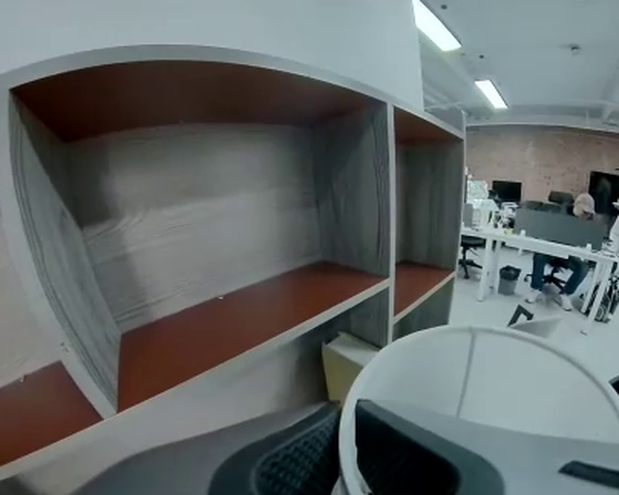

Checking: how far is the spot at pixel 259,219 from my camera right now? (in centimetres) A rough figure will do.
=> Approximately 31 cm
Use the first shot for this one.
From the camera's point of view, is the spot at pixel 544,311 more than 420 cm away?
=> No
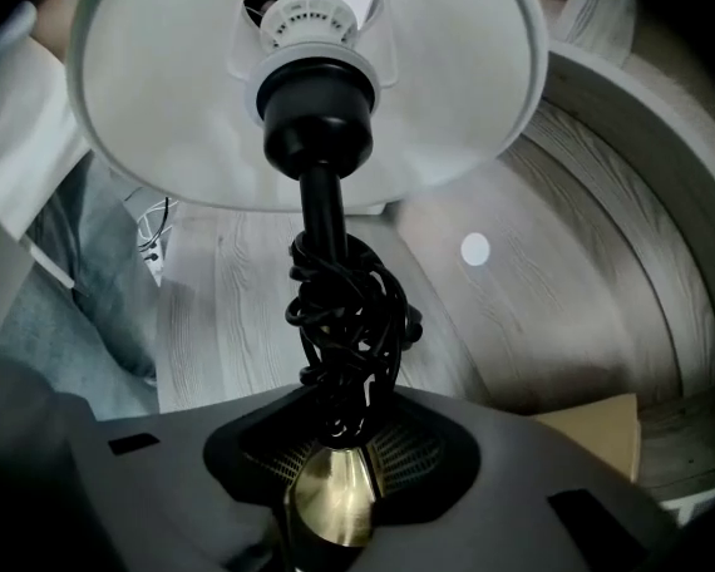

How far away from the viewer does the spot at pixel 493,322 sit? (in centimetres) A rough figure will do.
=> Approximately 25 cm
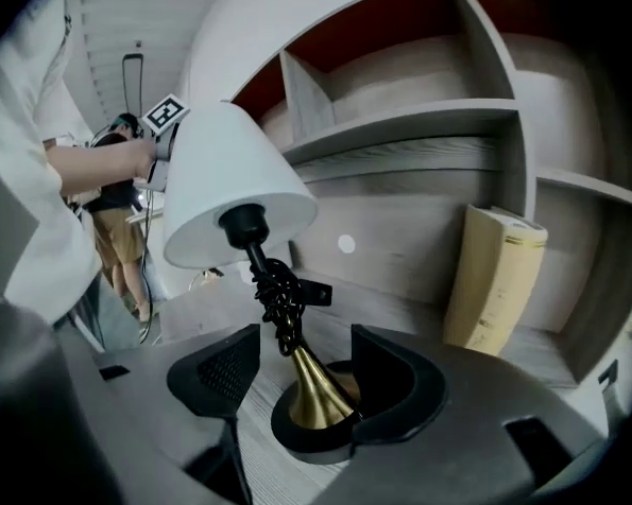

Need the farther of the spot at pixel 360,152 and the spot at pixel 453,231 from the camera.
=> The spot at pixel 360,152
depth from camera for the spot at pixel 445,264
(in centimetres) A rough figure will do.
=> Approximately 27 cm
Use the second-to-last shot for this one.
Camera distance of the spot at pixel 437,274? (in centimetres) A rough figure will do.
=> Approximately 34 cm
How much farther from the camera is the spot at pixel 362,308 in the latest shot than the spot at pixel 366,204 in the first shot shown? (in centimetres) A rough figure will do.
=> 6 cm
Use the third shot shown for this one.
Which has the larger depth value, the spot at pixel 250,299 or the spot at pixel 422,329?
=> The spot at pixel 250,299
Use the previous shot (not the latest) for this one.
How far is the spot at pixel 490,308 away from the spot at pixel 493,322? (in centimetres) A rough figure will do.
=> Approximately 2 cm
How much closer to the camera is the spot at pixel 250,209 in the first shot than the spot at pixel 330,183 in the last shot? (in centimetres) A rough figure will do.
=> 7 cm
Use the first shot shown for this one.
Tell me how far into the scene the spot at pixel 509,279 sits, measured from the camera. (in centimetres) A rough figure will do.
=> Approximately 213 cm
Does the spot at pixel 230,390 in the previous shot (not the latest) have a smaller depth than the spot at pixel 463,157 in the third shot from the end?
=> Yes
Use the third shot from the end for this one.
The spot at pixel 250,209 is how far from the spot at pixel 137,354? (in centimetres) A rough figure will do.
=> Approximately 21 cm
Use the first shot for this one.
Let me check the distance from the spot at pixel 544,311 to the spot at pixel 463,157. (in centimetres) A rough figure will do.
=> Approximately 271 cm
